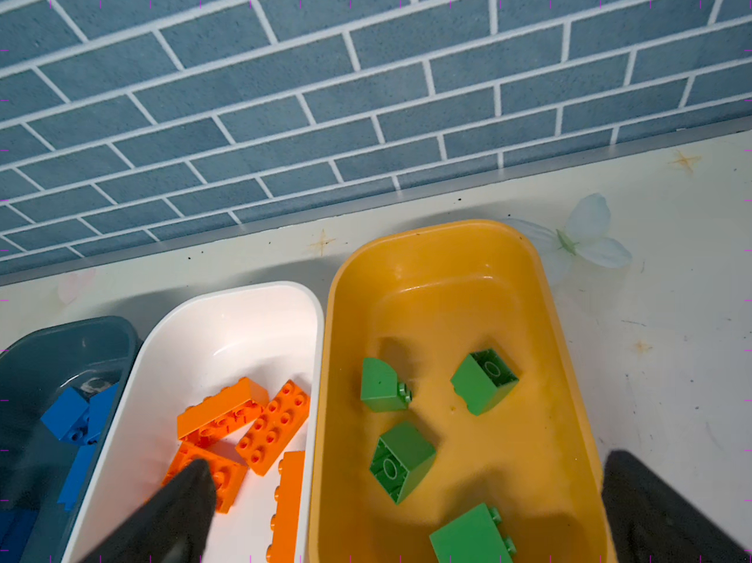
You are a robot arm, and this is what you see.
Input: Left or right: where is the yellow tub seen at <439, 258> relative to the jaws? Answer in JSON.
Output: {"estimate": "right"}
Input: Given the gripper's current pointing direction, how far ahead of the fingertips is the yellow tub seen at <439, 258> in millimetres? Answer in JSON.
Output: {"estimate_mm": 246}
